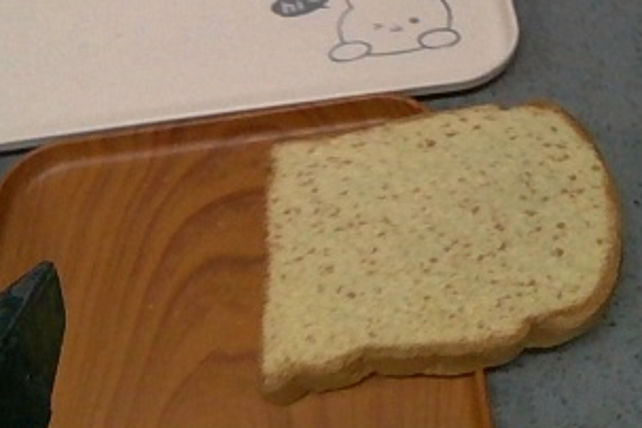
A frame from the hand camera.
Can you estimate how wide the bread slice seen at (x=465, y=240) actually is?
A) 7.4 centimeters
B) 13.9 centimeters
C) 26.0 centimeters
B

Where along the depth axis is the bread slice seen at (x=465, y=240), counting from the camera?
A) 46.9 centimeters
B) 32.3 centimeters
B

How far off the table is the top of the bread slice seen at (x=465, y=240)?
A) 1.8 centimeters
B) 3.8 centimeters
B

